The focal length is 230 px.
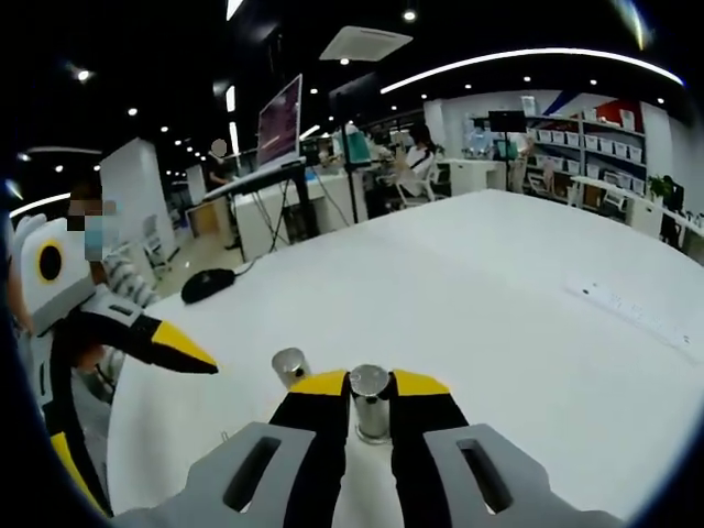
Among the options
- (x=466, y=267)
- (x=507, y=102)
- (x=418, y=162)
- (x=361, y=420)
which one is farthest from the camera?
(x=507, y=102)

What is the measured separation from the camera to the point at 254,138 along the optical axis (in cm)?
427.0

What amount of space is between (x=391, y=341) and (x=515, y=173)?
4176mm

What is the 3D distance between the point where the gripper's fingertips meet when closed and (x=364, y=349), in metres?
0.078

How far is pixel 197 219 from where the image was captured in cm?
384.1

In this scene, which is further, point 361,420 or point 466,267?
point 466,267

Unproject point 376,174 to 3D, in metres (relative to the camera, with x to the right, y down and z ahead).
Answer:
(0.136, -0.933, 2.165)

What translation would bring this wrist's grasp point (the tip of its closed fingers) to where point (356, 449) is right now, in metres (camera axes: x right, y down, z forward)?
(-0.008, 0.055, -0.007)

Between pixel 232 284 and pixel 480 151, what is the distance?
4.924 meters

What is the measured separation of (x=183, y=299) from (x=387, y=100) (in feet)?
20.149

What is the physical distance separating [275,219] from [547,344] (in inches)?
75.44

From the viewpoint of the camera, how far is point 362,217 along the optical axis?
2.164 m

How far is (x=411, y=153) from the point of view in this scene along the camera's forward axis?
2007 millimetres

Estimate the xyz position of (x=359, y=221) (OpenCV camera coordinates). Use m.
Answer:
(-0.036, -0.446, 2.163)

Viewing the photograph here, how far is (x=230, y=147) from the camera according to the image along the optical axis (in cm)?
406.8

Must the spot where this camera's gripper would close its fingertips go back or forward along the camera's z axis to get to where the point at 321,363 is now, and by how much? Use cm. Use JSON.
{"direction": "forward", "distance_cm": 6.6}

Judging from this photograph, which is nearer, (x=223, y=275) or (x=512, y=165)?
(x=223, y=275)

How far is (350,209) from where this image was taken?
201.0 cm

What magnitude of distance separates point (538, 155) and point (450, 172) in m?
2.551

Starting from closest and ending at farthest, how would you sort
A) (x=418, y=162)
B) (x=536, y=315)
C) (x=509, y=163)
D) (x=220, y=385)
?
(x=220, y=385) → (x=536, y=315) → (x=418, y=162) → (x=509, y=163)

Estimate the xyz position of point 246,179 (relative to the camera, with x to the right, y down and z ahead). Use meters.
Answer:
(-0.252, -0.194, 0.436)

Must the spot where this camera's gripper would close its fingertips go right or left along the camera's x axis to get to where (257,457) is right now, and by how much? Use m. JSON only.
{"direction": "left", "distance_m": 0.033}

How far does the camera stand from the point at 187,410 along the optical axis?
13.8 cm

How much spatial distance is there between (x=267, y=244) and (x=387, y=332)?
6.099 ft

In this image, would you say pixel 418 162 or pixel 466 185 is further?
pixel 466 185

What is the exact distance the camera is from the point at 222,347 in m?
0.219

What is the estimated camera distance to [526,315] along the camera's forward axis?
199mm
